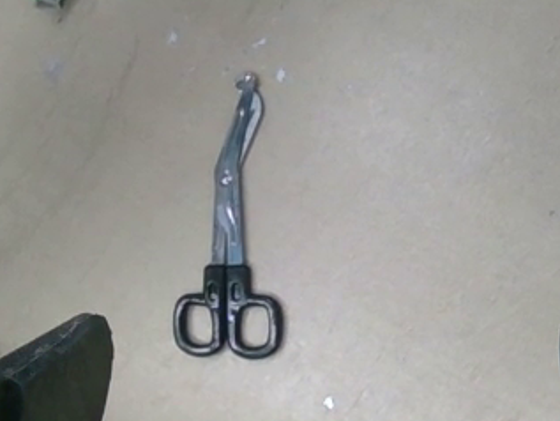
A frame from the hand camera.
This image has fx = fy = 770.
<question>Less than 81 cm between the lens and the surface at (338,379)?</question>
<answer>Yes</answer>
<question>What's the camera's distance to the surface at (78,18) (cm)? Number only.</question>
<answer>46.1</answer>
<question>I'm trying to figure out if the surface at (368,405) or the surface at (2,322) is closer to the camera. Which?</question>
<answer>surface at (368,405)</answer>
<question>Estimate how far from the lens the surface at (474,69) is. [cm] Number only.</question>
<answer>34.9</answer>
